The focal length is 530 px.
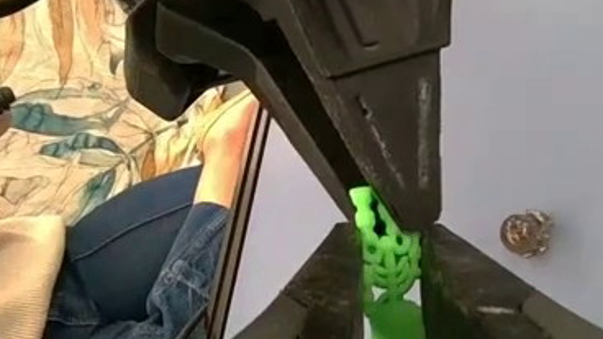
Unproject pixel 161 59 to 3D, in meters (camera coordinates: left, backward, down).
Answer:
(0.043, -0.168, -0.034)

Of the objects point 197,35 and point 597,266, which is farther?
point 597,266

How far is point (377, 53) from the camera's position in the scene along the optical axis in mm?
104

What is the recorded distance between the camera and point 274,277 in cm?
35.0

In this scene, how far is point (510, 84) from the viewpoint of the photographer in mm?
279

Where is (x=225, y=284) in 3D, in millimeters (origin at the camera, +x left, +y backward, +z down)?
(52, -377, 79)

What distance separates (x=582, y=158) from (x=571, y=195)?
1.9 centimetres

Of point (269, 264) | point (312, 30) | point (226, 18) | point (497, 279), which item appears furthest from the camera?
point (269, 264)

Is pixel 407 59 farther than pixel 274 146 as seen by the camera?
No

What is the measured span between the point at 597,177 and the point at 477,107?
7.8cm

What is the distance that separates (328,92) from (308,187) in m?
0.26

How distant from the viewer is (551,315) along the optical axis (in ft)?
0.21

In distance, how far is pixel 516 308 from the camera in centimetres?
6.7

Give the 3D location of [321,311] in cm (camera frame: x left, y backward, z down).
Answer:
(-0.3, -6.8, 1.8)

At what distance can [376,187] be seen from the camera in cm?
10.5

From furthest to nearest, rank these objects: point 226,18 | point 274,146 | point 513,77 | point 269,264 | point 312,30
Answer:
point 274,146 > point 269,264 > point 513,77 > point 226,18 > point 312,30

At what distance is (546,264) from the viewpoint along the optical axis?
23.2cm

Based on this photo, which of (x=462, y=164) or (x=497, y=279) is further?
(x=462, y=164)

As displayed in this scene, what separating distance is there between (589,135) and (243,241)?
237 millimetres

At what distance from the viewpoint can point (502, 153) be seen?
10.51 inches

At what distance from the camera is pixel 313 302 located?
0.07m
